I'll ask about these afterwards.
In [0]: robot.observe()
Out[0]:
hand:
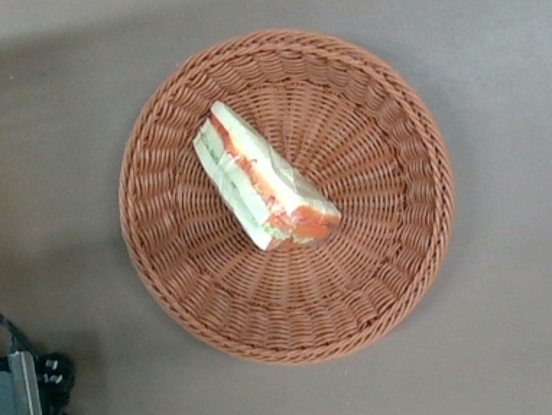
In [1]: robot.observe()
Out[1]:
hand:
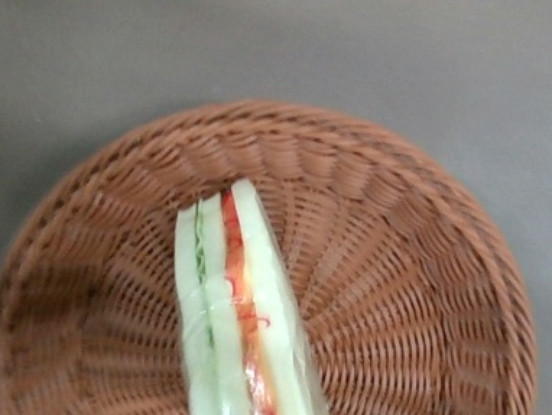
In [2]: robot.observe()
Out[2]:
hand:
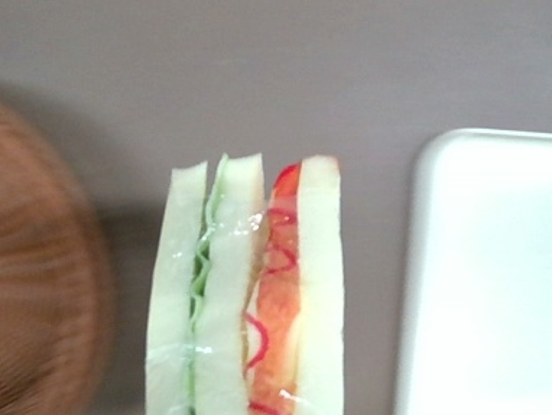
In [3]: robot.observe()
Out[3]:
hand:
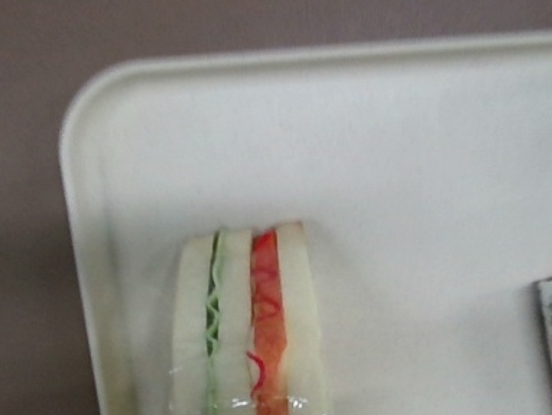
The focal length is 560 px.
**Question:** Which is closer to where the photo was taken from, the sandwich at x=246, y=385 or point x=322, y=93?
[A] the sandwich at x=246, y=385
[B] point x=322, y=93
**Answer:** A

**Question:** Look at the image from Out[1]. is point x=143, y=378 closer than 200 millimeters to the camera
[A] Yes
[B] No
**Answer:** B

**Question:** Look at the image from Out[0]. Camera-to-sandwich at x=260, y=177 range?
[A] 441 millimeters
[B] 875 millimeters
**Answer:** A

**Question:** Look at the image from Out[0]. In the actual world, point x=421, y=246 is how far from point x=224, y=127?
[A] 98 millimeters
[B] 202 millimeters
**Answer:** B

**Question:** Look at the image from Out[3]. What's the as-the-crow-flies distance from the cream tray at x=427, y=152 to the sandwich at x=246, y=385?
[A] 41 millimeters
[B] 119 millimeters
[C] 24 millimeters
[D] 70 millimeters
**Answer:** B

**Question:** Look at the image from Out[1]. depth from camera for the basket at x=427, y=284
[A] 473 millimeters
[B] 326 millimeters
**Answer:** B

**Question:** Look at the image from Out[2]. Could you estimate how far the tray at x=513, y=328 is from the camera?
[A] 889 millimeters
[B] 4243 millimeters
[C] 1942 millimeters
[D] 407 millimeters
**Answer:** D

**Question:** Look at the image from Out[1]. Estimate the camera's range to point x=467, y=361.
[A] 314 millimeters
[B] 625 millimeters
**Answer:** A

